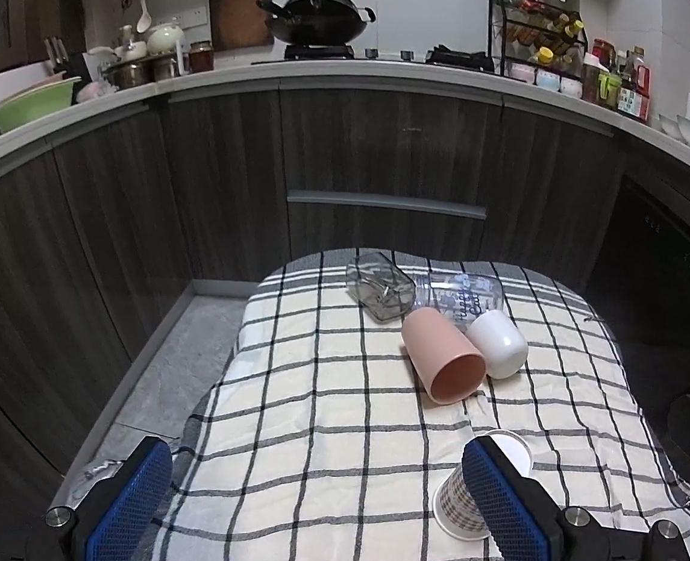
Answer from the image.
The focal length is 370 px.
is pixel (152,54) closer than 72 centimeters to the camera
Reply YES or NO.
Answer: NO
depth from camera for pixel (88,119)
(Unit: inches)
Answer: 26.1 inches
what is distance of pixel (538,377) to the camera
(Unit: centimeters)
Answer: 43.1 centimeters
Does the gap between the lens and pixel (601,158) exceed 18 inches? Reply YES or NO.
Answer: YES
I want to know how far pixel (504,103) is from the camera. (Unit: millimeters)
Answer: 845 millimeters
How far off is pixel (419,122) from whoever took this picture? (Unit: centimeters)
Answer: 91.6 centimeters
